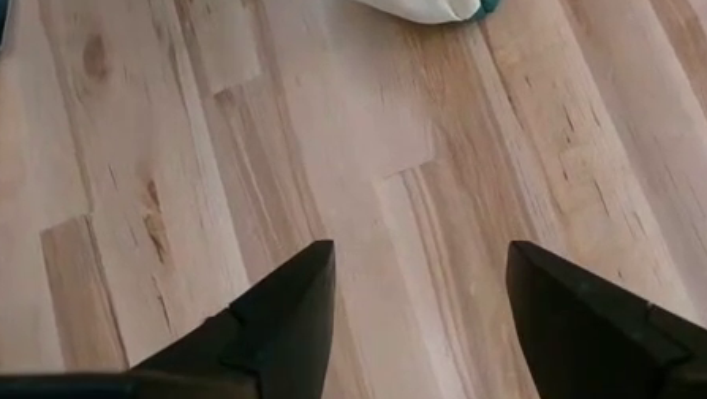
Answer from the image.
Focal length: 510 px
What's the depth to the surface at x=508, y=15, in cm?

roughly 28.6 cm

Depth check: which is nearer the camera, the surface at x=586, y=364 or the surface at x=617, y=154?

the surface at x=586, y=364

Estimate how far from the lens the surface at x=456, y=159 is. In cm, please.

roughly 28.7 cm

Please determine how far apart the surface at x=586, y=364 and the surface at x=617, y=154 are. In cm, please.

roughly 22.4 cm

the surface at x=374, y=360 or the surface at x=84, y=339 nearer to camera

the surface at x=374, y=360

depth from camera for the surface at x=597, y=149
In cm, please.

roughly 26.8 cm

